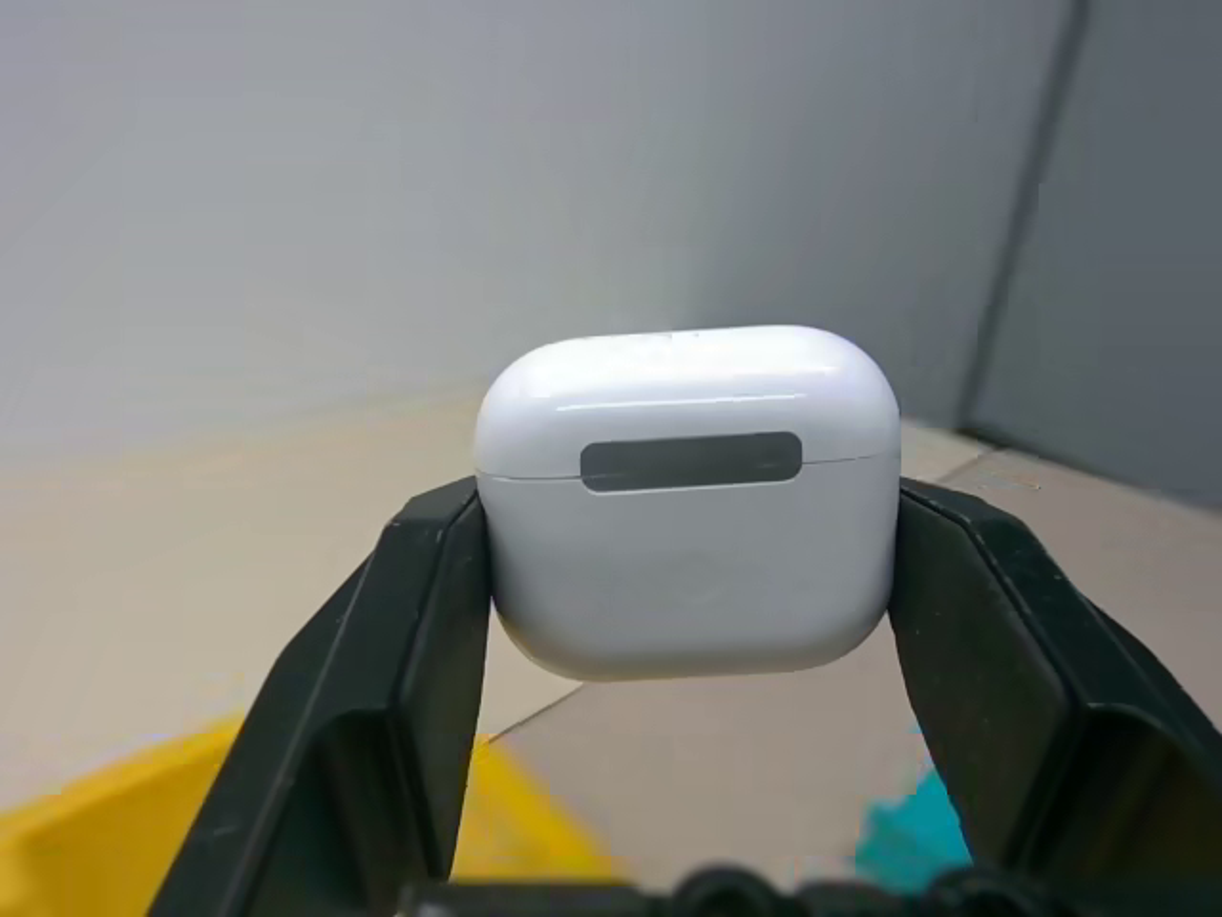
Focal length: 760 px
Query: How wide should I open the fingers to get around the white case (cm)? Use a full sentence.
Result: The white case is roughly 4.6cm across.
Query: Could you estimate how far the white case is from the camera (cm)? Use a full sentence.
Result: The distance between the camera and the white case comes out to 8.4cm.
